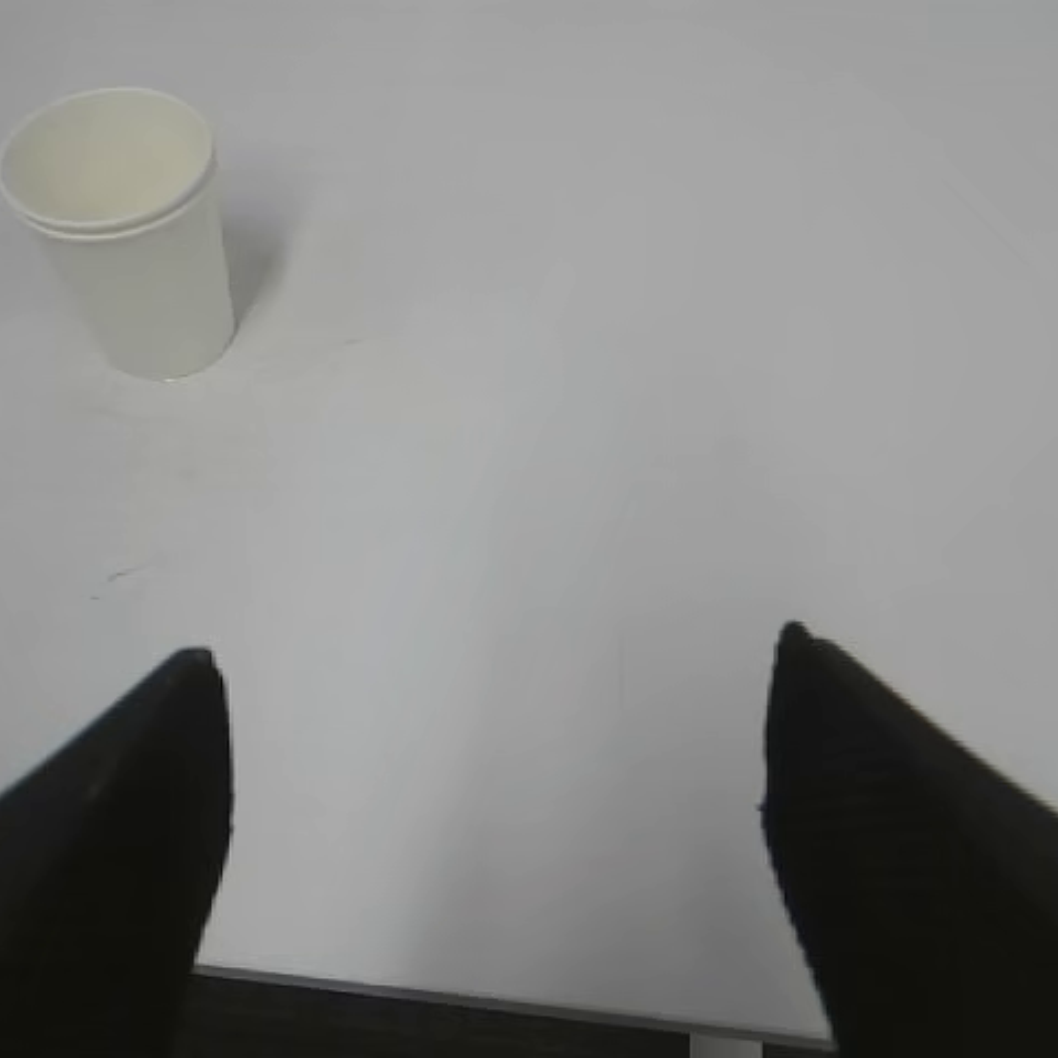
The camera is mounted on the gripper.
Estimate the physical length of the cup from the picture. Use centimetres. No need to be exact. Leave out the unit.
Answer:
10
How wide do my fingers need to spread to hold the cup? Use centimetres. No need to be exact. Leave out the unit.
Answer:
6
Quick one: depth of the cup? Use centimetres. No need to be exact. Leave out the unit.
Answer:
39
